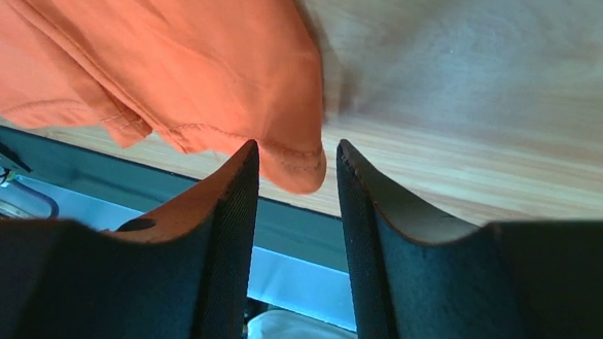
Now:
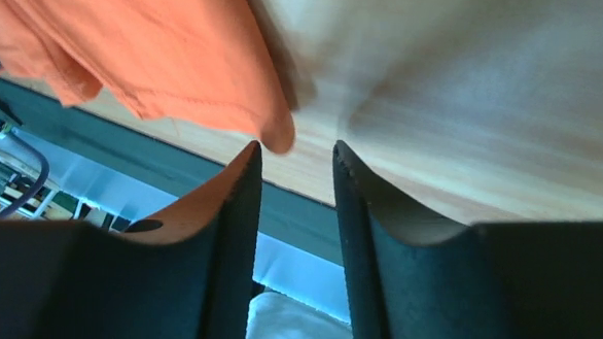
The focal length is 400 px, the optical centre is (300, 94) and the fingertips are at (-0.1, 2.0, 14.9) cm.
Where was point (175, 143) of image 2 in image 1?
[194, 176]
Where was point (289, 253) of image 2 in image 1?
[301, 268]
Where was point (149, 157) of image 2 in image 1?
[164, 190]
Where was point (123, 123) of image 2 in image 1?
[140, 161]
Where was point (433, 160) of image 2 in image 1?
[435, 169]
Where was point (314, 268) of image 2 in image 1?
[325, 280]
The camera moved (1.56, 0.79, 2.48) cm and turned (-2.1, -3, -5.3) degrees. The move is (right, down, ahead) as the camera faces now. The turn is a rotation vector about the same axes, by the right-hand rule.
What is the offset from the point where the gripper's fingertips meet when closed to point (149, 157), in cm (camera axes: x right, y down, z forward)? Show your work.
Match in image 1: (164, 190)
Lens distortion: small
With the camera's turn undone = (164, 190) rotated by (2.1, 3, 5.3) degrees = (181, 162)
Parallax in x = 181 - 149 = 32 px
Pixels from centre = 181 - 300 = -119 px
Depth = (focal length · move right - pixels from centre · move ahead) / parallax = (400 · 1.56 - (-119) · 2.48) / 32 = (624 - (-295.12)) / 32 = 919.12 / 32 = 28.7 cm
Right of the camera = (x - centre x) · depth / focal length = (149 - 300) · 28.7 / 400 = -10.8 cm
Down from the camera = (y - centre y) · depth / focal length = (157 - 94) · 28.7 / 400 = 4.5 cm
Offset = (right, down, depth) - fingertips = (-10.8, 4.5, 28.7) - (-0.1, 2.0, 14.9) = (-10.7, 2.5, 13.8) cm
Between the fingers? no
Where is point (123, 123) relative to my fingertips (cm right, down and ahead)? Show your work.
Match in image 1: (140, 161)
Lens distortion: small
With the camera's turn undone = (140, 161) rotated by (2.1, 3, 5.3) degrees = (160, 131)
Parallax in x = 160 - 123 = 37 px
Pixels from centre = 160 - 300 = -140 px
Depth = (focal length · move right - pixels from centre · move ahead) / parallax = (400 · 1.56 - (-140) · 2.48) / 37 = (624 - (-347.2)) / 37 = 971.2 / 37 = 26.2 cm
Right of the camera = (x - centre x) · depth / focal length = (123 - 300) · 26.2 / 400 = -11.6 cm
Down from the camera = (y - centre y) · depth / focal length = (123 - 94) · 26.2 / 400 = 1.9 cm
Offset = (right, down, depth) - fingertips = (-11.6, 1.9, 26.2) - (-0.1, 2.0, 14.9) = (-11.5, -0.1, 11.3) cm
Between the fingers? no
